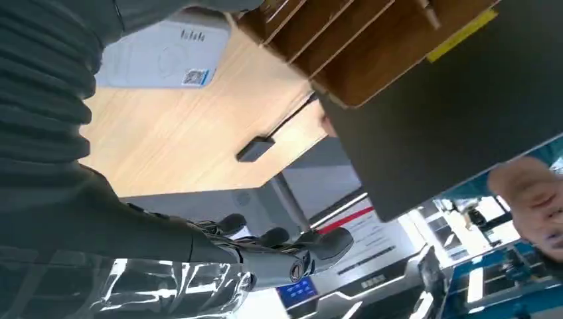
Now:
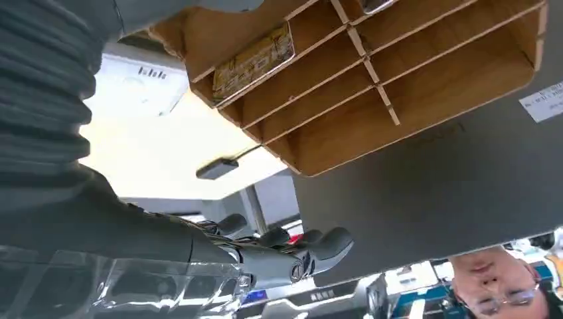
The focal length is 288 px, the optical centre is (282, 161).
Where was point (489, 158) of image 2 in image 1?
[542, 48]
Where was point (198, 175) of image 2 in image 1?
[238, 159]
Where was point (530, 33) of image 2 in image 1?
out of view
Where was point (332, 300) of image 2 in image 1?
[384, 285]
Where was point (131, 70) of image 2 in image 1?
[175, 32]
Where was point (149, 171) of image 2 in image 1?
[195, 158]
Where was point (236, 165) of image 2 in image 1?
[272, 142]
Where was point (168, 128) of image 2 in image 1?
[210, 102]
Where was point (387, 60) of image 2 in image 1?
out of view
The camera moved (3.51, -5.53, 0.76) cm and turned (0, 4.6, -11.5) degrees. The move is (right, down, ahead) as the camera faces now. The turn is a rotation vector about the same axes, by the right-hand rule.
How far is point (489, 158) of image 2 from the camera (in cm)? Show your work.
Match in image 1: (542, 48)
Lens distortion: small
Without the rotation = (542, 48) rotated by (0, -4.6, 11.5) degrees = (519, 104)
Disparity in y = 104 - 158 = -54 px
Pixels from centre = 104 - 161 = -57 px
Depth = (focal length * move down - pixels from centre * move ahead) / disparity = (288 * (-5.53) - (-57) * 0.76) / (-54) = (-1592.64 - (-43.32)) / (-54) = -1549.32 / (-54) = 28.7 cm
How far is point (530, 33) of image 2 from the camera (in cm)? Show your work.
Match in image 1: out of view, so can't triangulate
Depth: about 19.4 cm
